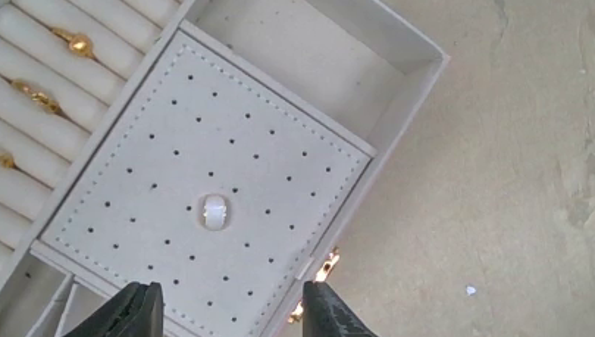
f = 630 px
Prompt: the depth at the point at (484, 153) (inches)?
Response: Approximately 14.3 inches.

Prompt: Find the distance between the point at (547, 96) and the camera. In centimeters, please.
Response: Approximately 37.4 centimeters.

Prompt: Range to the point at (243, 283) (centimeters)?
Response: Approximately 25.8 centimeters.

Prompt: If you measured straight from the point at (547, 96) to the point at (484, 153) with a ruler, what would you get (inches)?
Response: Approximately 2.0 inches.

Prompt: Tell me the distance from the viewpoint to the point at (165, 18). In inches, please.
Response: Approximately 10.3 inches.

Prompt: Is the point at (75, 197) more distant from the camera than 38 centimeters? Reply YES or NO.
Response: NO.

